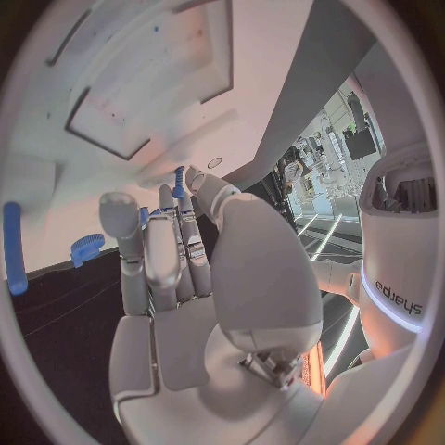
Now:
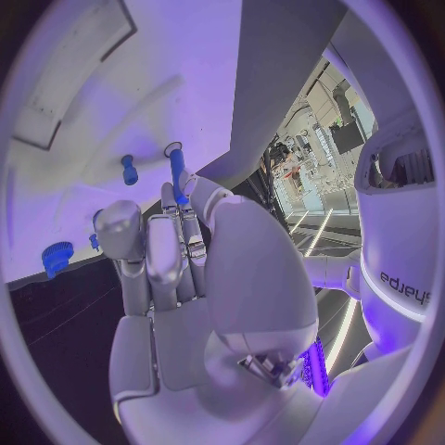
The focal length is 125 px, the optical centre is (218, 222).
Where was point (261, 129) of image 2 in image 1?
[282, 142]
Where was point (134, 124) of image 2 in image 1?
[193, 144]
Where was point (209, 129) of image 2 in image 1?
[243, 146]
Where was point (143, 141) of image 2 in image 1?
[194, 156]
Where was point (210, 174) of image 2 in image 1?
[231, 178]
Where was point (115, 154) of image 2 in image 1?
[170, 164]
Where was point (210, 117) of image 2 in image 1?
[247, 138]
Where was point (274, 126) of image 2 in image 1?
[293, 139]
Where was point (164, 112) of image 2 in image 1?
[216, 136]
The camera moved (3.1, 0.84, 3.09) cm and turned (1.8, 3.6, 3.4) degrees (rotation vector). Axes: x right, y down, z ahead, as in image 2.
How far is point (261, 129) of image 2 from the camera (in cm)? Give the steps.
Same point in image 1: (282, 142)
Lens distortion: too large to triangulate
Depth ≈ 21.5 cm
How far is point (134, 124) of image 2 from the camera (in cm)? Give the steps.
Same point in image 1: (193, 144)
Lens distortion: too large to triangulate
Depth ≈ 7.0 cm
